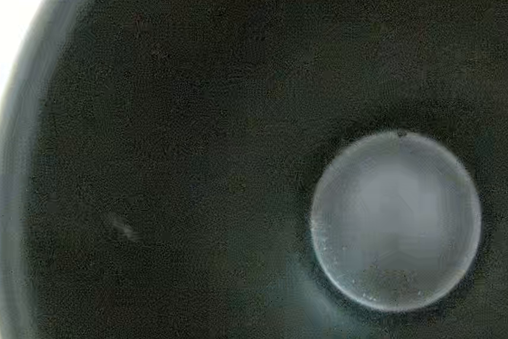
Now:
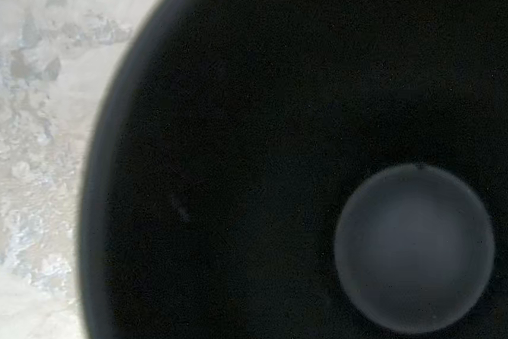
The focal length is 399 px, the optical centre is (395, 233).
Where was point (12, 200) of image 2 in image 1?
out of view
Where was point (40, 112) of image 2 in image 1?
out of view
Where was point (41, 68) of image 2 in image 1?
out of view
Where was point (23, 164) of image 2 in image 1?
out of view
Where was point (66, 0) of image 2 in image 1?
out of view
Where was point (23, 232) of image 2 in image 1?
out of view
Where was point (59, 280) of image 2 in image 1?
out of view
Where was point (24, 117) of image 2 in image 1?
out of view
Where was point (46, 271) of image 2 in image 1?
out of view
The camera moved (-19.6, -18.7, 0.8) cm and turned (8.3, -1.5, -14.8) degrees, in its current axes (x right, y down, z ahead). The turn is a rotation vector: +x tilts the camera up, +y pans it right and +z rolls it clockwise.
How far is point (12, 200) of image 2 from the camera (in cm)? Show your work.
Same point in image 1: out of view, so can't triangulate
Estimated depth ≈ 18.0 cm
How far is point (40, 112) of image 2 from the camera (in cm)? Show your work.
Same point in image 1: out of view, so can't triangulate
Estimated depth ≈ 17.8 cm
